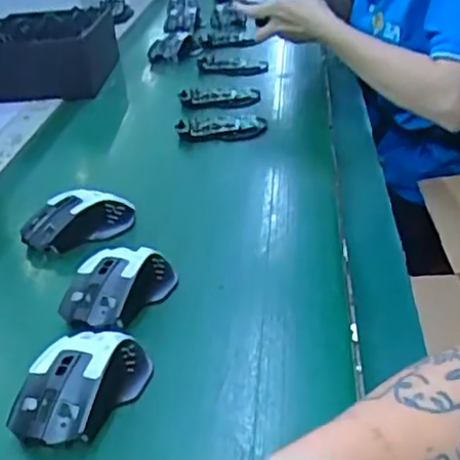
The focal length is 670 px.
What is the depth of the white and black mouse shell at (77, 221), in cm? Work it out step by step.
Edges: (20, 237), (133, 204)
True span ≈ 11.5 cm
Apparent span = sqrt((133 - 20)^2 + (237 - 204)^2) = 118 px
Depth = focal length * true span / apparent span = 670 * 11.5 / 118 = 65.3 cm
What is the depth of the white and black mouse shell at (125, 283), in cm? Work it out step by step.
Edges: (66, 323), (162, 255)
True span ≈ 9.8 cm
Apparent span = sqrt((162 - 66)^2 + (323 - 255)^2) = 118 px
Depth = focal length * true span / apparent span = 670 * 9.8 / 118 = 55.6 cm
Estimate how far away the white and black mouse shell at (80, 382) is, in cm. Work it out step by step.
Edges: (19, 440), (131, 335)
True span ≈ 10.5 cm
Apparent span = sqrt((131 - 19)^2 + (440 - 335)^2) = 154 px
Depth = focal length * true span / apparent span = 670 * 10.5 / 154 = 45.7 cm
